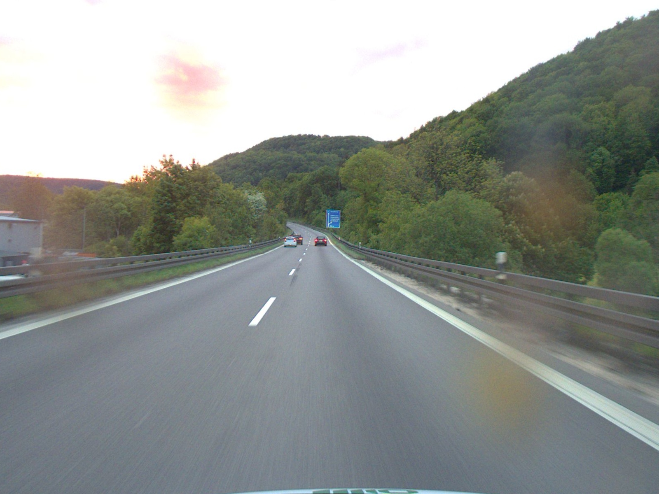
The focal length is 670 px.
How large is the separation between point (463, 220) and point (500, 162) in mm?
18024

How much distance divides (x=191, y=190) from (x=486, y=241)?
3183 centimetres

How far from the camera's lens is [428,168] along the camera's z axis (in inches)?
3119

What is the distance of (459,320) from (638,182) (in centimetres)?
6136

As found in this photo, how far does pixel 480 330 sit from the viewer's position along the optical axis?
1196 centimetres

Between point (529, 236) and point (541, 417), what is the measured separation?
62237 mm

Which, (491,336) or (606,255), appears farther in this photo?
(606,255)

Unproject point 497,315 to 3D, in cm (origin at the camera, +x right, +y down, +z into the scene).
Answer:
(369, 145, 1460)

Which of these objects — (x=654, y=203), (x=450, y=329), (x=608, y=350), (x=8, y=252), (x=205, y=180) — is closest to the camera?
(x=608, y=350)

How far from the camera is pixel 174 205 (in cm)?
6964

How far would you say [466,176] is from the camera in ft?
239

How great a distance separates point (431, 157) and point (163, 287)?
60364mm

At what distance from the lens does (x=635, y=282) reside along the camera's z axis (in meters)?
56.1

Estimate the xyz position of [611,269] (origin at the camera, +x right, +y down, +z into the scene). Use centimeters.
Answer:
(2411, 186, 5689)

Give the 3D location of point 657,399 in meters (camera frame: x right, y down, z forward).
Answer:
(3.42, 1.51, 6.94)

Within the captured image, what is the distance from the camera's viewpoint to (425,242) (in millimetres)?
61644

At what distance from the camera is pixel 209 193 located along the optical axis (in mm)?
75488

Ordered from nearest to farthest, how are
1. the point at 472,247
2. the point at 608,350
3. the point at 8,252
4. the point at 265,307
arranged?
the point at 608,350
the point at 265,307
the point at 8,252
the point at 472,247

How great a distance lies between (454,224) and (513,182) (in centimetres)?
958

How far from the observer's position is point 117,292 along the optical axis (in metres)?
18.8

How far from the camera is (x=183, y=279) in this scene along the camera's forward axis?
25.4m

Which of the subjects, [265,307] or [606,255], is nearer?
[265,307]

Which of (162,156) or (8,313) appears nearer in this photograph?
(8,313)
